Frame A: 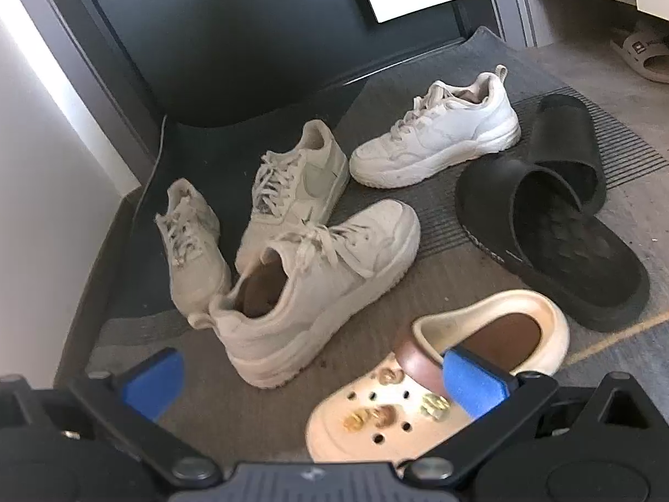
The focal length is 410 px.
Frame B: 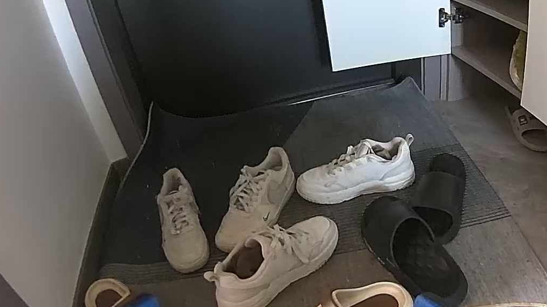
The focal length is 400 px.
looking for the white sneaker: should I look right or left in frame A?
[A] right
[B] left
[A]
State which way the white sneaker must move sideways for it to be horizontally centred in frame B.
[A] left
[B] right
[A]
